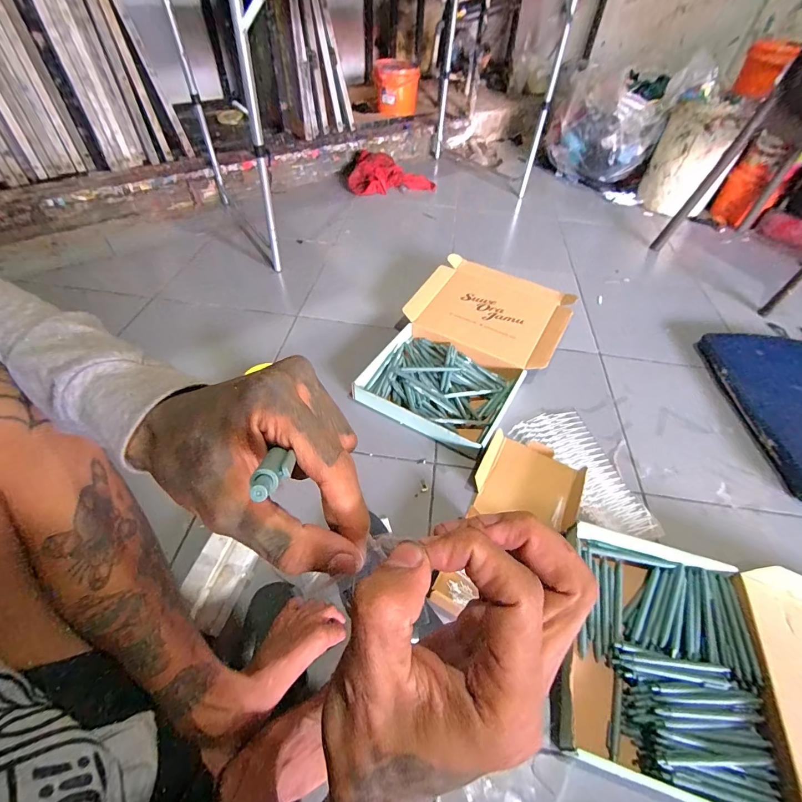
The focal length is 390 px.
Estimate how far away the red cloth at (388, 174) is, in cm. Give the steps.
Opposite edges: (346, 188), (434, 182)
Physical size ≈ 36.6 cm
Size in pixels = √((434 - 346)² + (188 - 182)²) = 88 px
Distance from the camera = focal length · physical size / size in pixels = 390 · 36.6 / 88 = 162.2 cm
